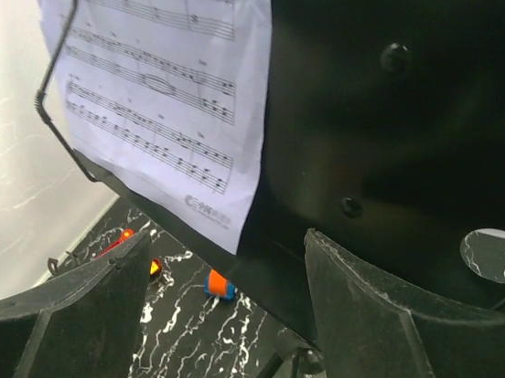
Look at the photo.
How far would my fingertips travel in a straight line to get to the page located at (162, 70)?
106 millimetres

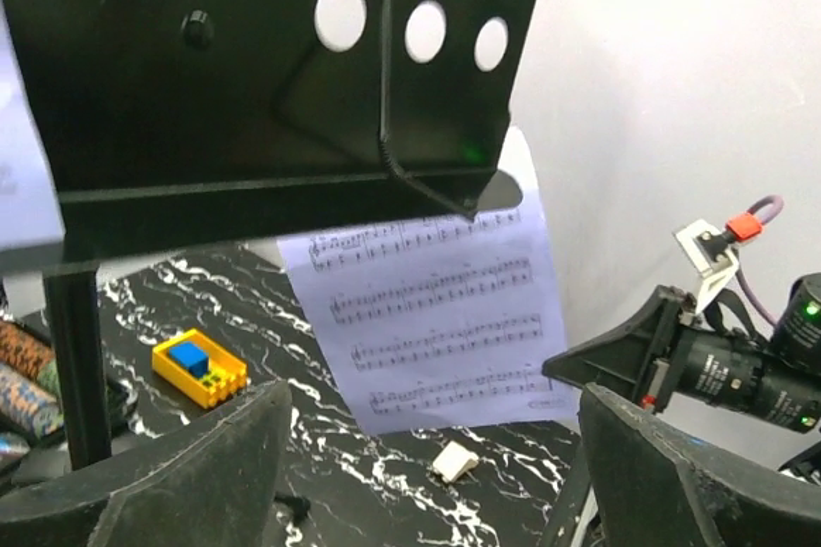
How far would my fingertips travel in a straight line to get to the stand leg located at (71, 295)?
169 millimetres

